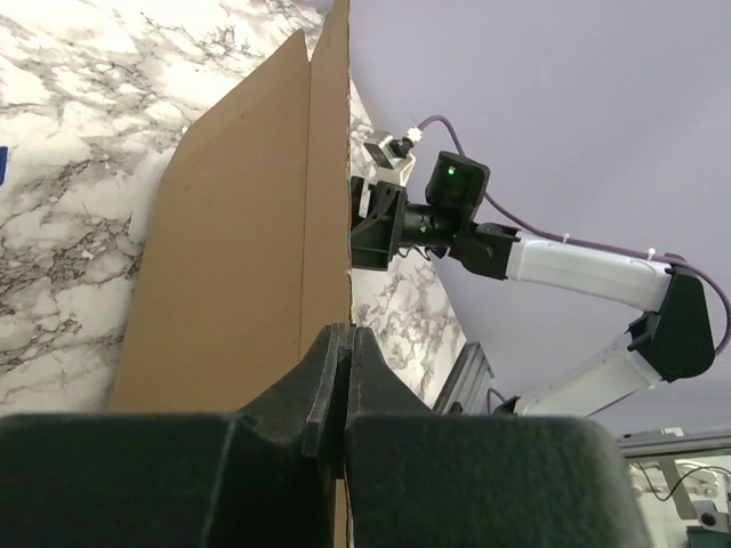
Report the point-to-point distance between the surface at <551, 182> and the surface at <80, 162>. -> roughly 734 mm
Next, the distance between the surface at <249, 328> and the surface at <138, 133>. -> roughly 304 mm
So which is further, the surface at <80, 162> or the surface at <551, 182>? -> the surface at <551, 182>
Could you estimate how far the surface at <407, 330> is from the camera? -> roughly 746 mm
